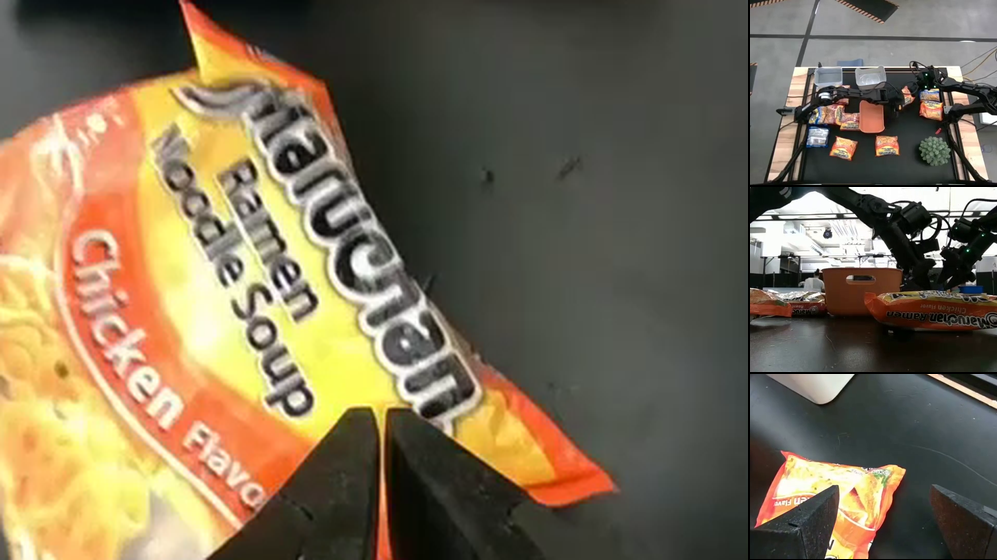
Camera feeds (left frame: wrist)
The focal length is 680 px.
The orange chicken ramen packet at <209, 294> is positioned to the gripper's left.
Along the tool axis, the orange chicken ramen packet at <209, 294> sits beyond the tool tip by three centimetres.
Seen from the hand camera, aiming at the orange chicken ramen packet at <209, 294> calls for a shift up.
